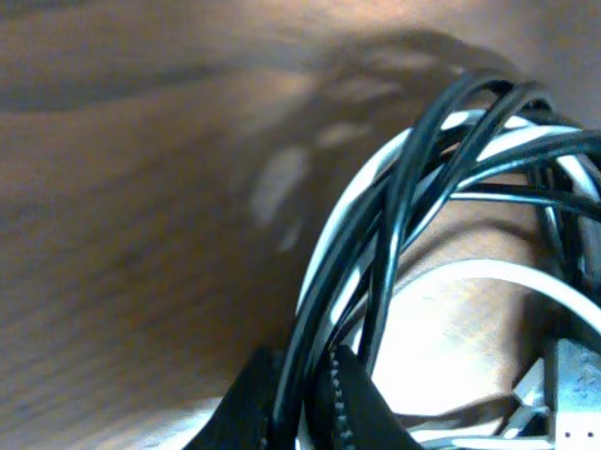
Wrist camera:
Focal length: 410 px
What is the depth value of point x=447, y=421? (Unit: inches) 4.6 inches
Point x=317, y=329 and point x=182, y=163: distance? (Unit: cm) 4.4 centimeters
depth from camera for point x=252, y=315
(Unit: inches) 3.8 inches
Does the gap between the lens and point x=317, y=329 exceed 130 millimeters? No
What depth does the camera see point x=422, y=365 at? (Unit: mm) 112 millimeters
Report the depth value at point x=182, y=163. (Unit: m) 0.085 meters
